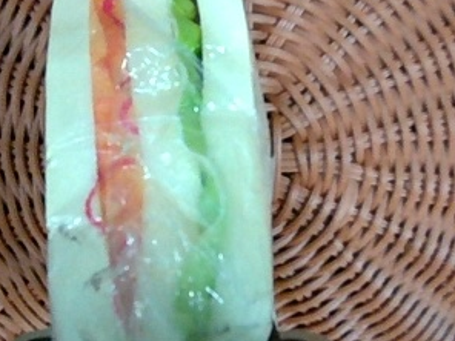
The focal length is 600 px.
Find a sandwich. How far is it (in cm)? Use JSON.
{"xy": [151, 197], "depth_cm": 11.5}
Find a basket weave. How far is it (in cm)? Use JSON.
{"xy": [440, 122], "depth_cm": 19.6}
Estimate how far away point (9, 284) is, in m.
0.212
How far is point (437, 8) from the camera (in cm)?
19.1
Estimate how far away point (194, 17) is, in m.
0.134
